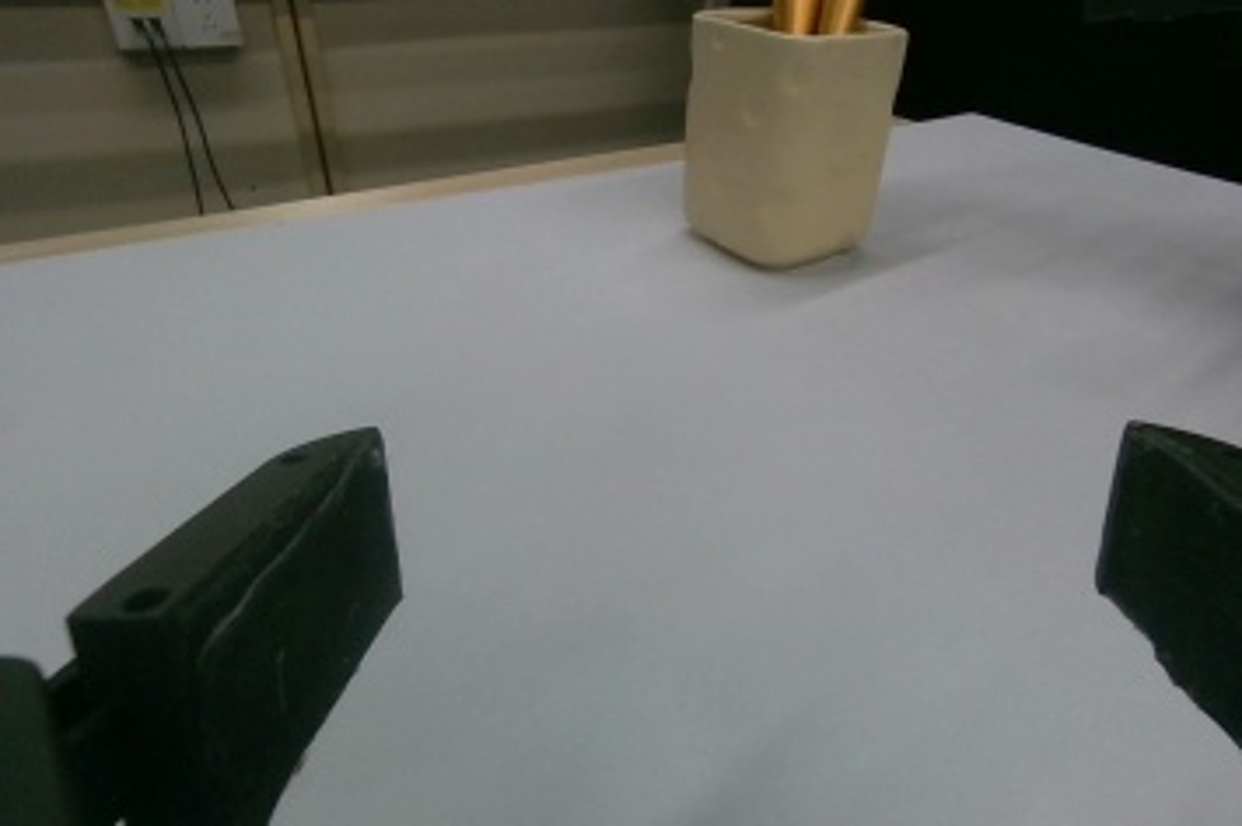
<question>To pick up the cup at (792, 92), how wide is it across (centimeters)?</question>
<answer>9.6 centimeters</answer>
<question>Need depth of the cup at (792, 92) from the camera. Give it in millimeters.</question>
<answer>328 millimeters</answer>
